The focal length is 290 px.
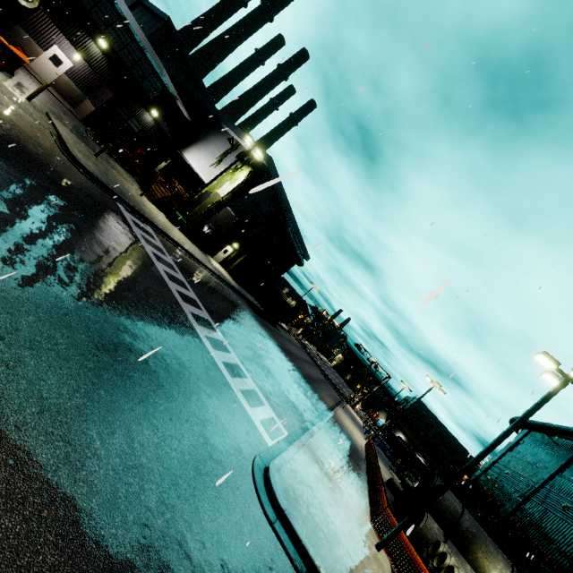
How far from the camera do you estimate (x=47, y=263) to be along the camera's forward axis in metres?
6.55

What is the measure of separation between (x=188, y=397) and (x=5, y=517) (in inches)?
184

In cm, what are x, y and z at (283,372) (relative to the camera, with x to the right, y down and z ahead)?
(-24, 649, 2173)

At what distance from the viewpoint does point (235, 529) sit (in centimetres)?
559

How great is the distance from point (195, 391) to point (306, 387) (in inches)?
770

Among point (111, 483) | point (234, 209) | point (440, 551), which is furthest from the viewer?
point (234, 209)

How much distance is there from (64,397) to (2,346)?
3.76ft

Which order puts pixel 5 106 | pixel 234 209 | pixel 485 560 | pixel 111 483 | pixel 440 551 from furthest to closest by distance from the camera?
pixel 234 209
pixel 485 560
pixel 440 551
pixel 5 106
pixel 111 483

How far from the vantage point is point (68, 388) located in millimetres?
4668

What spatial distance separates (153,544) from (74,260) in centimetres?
675

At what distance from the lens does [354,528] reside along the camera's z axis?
10320 mm

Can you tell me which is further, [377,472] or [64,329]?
[377,472]

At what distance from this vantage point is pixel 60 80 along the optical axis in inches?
898

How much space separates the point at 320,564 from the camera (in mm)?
6719

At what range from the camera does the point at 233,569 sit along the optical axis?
488cm

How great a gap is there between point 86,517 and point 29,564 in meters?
0.74

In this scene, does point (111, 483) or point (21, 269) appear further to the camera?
point (21, 269)

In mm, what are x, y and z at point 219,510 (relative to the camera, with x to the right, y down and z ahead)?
(-1305, 4388, 5605)

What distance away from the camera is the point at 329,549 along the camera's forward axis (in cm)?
766

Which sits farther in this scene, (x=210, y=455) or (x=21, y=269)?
(x=210, y=455)

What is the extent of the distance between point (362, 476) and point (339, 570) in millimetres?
11757

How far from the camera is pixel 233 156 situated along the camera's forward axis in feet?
92.8

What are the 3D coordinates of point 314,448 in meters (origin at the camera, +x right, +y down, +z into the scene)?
(1.30, 7.47, 13.17)
